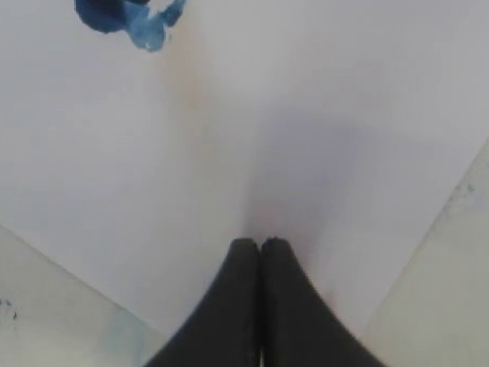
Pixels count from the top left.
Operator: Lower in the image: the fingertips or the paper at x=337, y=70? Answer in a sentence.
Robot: The fingertips are lower in the image.
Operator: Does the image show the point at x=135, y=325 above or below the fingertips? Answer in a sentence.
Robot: In the image, the point at x=135, y=325 is below the fingertips.
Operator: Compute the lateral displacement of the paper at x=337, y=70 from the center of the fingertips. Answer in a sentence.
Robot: Taken left-right from the claw, the paper at x=337, y=70 is located 2.1 centimeters to the right.
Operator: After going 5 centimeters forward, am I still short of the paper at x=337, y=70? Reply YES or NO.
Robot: NO
